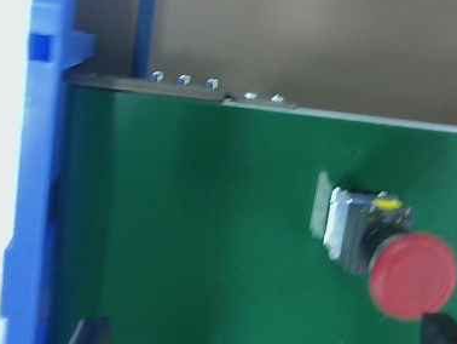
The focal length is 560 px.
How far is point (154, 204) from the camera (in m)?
0.29
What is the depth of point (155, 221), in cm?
29.1
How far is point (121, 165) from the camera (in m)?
0.28
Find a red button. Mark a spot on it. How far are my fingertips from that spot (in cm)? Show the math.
Where the fingertips would meet: at (262, 334), depth ≈ 16.0 cm
Red button: at (412, 279), depth ≈ 25.4 cm
Ahead = object depth - fingertip depth = 25.4 - 16.0 = 9.4 cm
Right of the fingertips ≈ 7.5 cm
Down from the fingertips ≈ 0.9 cm
Straight-line distance = sqrt(ahead^2 + right^2 + down^2) = sqrt(9.4^2 + 7.5^2 + 0.9^2) = 12.1 cm
